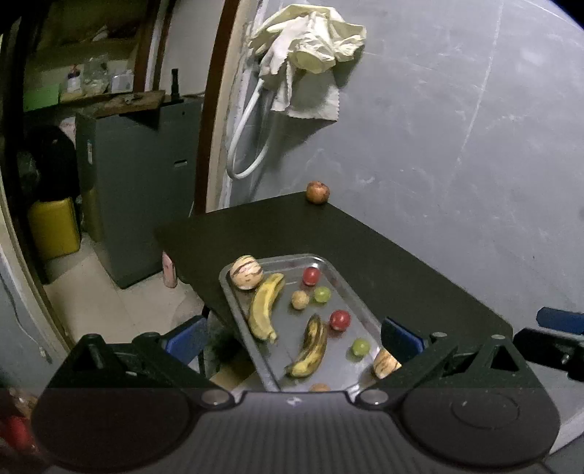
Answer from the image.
Between the pale round fruit at pixel column 246, row 272 and the small round tan fruit at pixel column 317, row 191, the tinier object in reality is the pale round fruit.
toward the banana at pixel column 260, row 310, the camera-relative depth direction for the small round tan fruit at pixel column 317, row 191: closer
Along the camera's depth axis, the small round tan fruit at pixel column 317, row 191 relative to the pale round fruit at pixel column 246, row 272 is farther.
Sliding the small round tan fruit at pixel column 317, row 191 over to the banana would move it in the image in this vertical direction: down.
Toward the small round tan fruit at pixel column 317, row 191, the pale round fruit at pixel column 246, row 272 must move in the image in this vertical direction: up.
